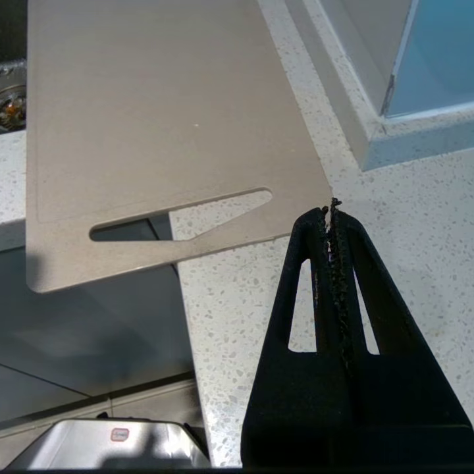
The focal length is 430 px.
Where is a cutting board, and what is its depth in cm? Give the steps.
Position in the image: (153, 118)
Opposite edges: (26, 146), (314, 146)
Apparent span = 314 - 26 = 288 px
Actual span: about 26.3 cm
Distance = focal length * actual span / apparent span = 430 * 26.3 / 288 = 39.3 cm
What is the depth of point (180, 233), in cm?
35.1
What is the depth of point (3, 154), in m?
0.390
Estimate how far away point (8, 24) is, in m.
0.700
